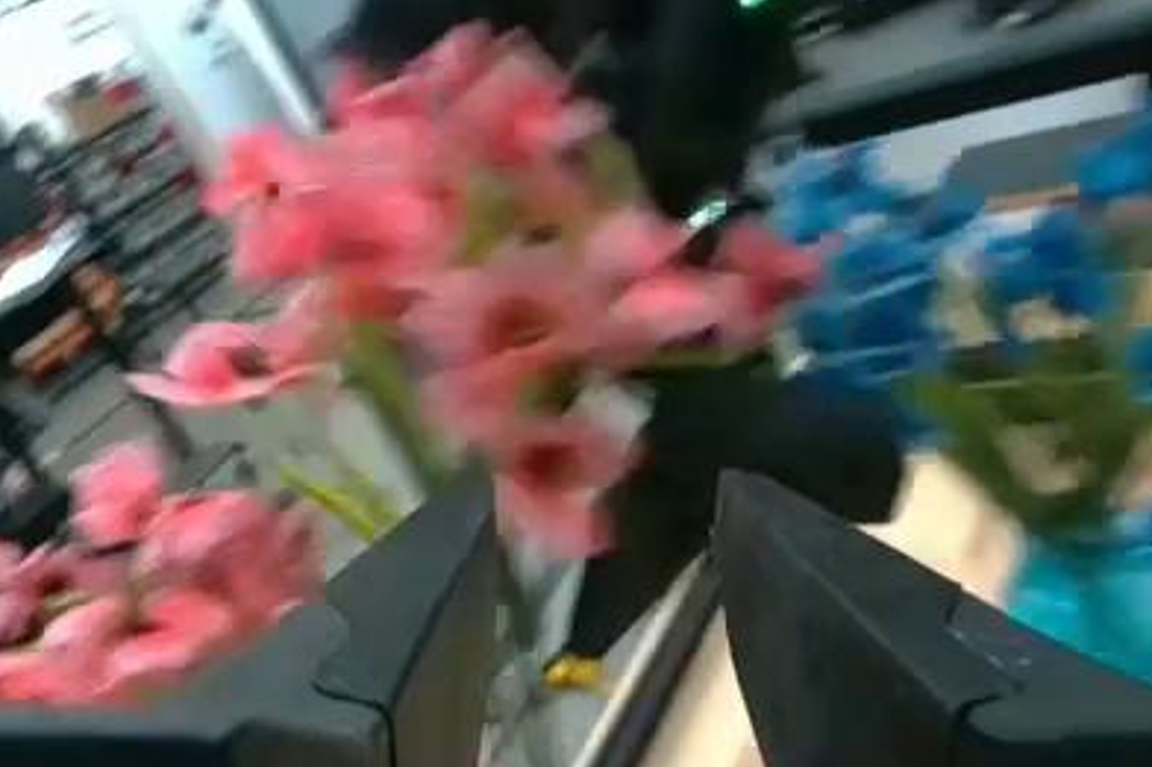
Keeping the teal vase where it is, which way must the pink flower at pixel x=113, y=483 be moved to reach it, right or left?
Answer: Right
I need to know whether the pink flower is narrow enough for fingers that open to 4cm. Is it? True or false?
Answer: True
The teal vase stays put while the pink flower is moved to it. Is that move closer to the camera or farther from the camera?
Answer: Farther
